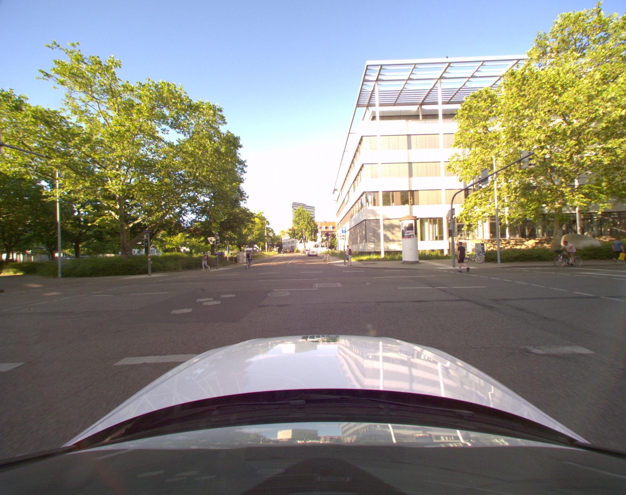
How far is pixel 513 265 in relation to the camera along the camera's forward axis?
17000mm

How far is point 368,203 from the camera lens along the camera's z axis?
36288 mm

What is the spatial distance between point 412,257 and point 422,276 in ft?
28.1

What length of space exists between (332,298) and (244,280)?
688 cm

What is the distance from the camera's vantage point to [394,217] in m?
31.4

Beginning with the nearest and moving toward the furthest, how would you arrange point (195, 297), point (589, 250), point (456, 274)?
point (195, 297) < point (456, 274) < point (589, 250)

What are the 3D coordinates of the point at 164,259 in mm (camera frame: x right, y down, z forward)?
(-15207, 1299, 23283)

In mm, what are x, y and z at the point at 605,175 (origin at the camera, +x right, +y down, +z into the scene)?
(26955, -6485, 21936)

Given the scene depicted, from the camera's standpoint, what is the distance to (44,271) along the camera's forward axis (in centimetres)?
2111

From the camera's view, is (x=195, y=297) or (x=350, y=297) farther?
(x=195, y=297)

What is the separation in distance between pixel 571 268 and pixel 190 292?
2101 centimetres

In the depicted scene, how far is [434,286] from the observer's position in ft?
29.2

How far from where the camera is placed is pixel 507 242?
26596 millimetres

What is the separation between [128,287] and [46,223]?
2817 cm

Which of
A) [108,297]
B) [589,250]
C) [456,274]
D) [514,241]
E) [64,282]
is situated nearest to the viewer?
[108,297]

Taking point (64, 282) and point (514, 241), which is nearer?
point (64, 282)

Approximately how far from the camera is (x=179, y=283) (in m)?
12.5

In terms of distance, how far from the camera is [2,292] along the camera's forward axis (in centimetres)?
1141

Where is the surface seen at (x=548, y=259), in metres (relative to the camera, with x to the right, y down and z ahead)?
(18.20, 1.02, 18.46)

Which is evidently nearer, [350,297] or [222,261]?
[350,297]

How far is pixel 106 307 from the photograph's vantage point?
705cm

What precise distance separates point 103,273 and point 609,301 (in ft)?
90.0

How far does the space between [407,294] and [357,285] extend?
231 centimetres
